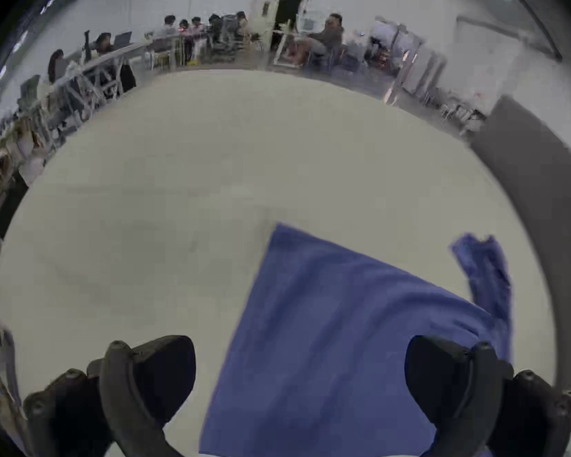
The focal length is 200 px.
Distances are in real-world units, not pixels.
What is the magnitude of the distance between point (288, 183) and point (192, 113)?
36.1 cm

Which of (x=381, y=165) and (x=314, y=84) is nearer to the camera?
(x=381, y=165)

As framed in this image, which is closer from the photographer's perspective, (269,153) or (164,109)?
(269,153)

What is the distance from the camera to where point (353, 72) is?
13.080 ft

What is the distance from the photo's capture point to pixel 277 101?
52.3cm

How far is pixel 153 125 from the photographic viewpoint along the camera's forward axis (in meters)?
0.392

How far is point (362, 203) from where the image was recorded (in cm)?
31.8

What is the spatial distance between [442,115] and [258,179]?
666.1cm

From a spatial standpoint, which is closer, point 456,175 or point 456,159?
point 456,175

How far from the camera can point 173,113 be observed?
16.91 inches

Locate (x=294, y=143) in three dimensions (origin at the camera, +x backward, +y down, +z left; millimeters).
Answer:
(-383, -176, -17)

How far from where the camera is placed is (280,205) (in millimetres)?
300

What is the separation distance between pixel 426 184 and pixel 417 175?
0.030 metres

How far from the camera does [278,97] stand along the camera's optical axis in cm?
54.6

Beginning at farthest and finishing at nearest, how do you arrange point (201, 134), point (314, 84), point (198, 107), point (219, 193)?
point (314, 84)
point (198, 107)
point (201, 134)
point (219, 193)

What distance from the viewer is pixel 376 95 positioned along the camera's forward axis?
2.865 metres

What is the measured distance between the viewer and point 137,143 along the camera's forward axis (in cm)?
34.7

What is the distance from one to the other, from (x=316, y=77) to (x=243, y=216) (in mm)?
3756

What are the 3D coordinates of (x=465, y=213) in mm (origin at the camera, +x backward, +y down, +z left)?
(-354, -49, -451)

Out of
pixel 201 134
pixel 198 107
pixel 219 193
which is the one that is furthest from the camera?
pixel 198 107

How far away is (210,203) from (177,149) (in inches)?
6.70

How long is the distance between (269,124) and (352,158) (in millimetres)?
205

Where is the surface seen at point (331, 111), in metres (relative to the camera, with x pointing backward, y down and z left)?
(-0.529, -0.363, -0.136)
